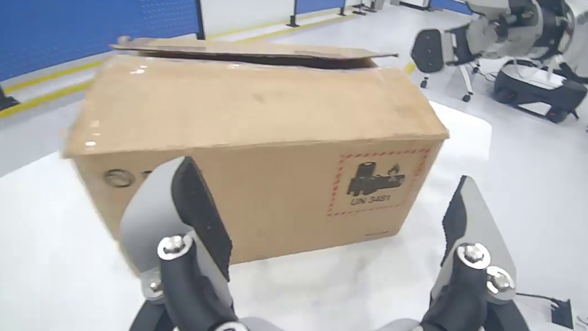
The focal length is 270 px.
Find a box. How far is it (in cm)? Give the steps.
Location: (313, 146)
Endpoints: (68, 140), (431, 165)
Size in pixels = √((431 − 68)² + (165 − 140)²) = 364 px
Physical size ≈ 29.6 cm
Depth = focal length × physical size ÷ size in pixels = 270 × 29.6 ÷ 364 = 22.0 cm
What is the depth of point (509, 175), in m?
1.663
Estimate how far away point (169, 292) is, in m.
0.068
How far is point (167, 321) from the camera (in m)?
0.078
